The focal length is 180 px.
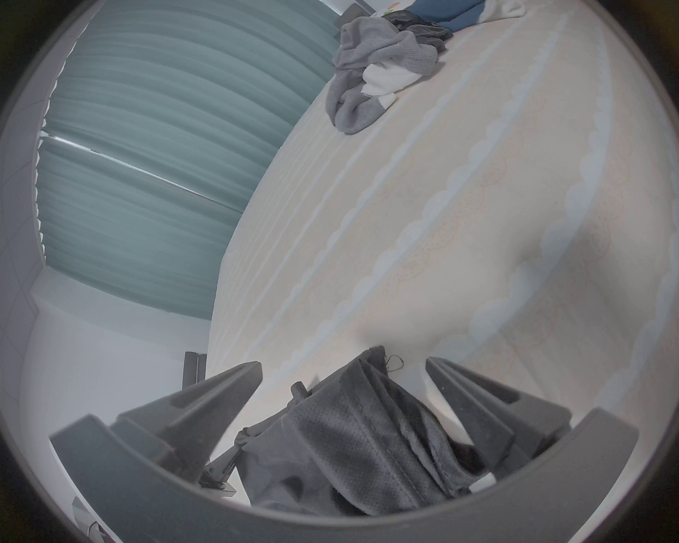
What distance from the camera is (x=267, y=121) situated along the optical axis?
0.984m

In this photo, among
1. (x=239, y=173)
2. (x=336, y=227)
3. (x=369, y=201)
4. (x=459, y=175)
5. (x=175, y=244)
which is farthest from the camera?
(x=175, y=244)

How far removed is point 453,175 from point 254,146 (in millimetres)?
1443

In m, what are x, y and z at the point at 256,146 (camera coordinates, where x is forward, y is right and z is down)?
(1.078, -0.589, -0.897)

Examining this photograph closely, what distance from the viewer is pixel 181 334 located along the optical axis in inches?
67.89

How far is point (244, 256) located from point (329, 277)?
1.550ft

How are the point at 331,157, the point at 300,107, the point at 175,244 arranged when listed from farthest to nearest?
the point at 175,244
the point at 300,107
the point at 331,157

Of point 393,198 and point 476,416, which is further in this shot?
point 393,198

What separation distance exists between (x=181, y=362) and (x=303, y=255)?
254.0cm

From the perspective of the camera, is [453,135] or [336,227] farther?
[336,227]

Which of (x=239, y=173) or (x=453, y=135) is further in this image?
(x=239, y=173)

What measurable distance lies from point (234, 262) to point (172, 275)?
1.512m

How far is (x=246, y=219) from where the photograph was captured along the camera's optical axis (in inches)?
33.28

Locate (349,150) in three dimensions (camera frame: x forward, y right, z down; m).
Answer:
(0.238, 0.015, -0.178)

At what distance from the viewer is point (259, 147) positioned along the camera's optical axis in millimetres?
1094

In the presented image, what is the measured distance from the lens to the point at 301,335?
19.3cm

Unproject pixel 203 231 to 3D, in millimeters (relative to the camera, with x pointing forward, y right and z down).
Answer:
(1352, -1185, -361)

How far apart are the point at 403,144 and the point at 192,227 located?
1758 millimetres

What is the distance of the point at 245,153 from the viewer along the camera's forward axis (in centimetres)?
108.1

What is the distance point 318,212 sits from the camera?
24.5cm

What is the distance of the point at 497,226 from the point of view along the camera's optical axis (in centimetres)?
8.3

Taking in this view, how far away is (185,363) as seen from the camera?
1.582 m

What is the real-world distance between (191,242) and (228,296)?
1.271 meters
